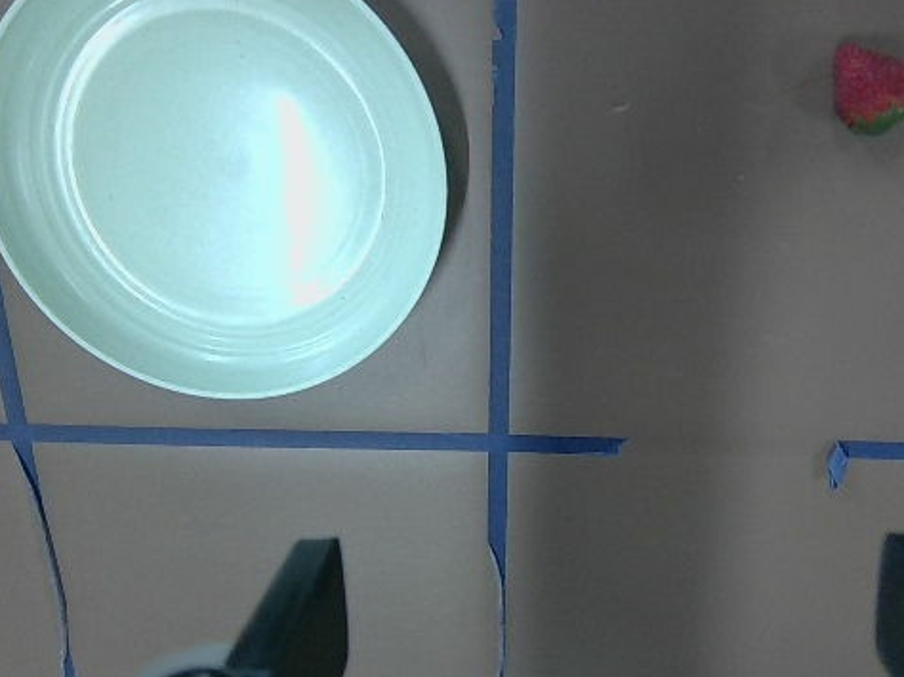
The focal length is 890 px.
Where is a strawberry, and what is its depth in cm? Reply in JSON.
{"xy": [870, 79], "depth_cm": 36.1}
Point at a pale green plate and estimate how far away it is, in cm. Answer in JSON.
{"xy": [206, 140], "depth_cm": 38.7}
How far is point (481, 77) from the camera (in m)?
0.383
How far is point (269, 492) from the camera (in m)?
0.456
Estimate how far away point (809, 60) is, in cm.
38.1
